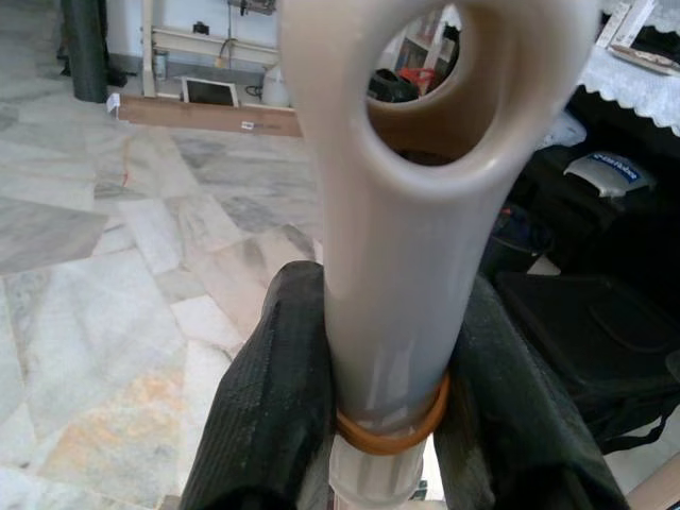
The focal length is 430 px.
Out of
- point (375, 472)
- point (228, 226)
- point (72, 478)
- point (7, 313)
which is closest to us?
point (375, 472)

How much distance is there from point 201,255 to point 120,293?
25.3 cm

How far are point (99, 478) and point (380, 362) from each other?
0.90m

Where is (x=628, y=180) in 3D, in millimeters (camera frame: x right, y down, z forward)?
(856, -221, 1293)

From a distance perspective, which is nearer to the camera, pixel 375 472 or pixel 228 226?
pixel 375 472

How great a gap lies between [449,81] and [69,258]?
128.1 centimetres

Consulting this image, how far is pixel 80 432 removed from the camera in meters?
0.80

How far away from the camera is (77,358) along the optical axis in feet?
3.00

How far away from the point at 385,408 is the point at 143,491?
34.29 inches

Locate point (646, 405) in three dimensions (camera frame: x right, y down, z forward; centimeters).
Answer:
(71.7, 36.0, 102.0)

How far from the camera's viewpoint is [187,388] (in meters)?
0.93

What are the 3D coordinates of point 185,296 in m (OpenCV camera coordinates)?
(-0.413, 0.113, 1.122)

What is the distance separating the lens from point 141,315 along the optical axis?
1.04 m

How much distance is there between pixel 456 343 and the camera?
0.229 feet

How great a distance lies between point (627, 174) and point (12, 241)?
1.74m

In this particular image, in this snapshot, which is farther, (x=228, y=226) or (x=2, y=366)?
(x=228, y=226)

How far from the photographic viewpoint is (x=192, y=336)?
1033 millimetres

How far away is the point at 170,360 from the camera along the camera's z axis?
966 mm

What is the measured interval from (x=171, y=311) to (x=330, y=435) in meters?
1.10

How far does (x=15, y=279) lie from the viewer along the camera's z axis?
3.367ft

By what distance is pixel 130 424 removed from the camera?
838 mm

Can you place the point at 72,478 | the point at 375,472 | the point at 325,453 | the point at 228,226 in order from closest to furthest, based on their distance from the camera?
the point at 325,453, the point at 375,472, the point at 72,478, the point at 228,226

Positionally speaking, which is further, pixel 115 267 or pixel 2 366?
pixel 115 267
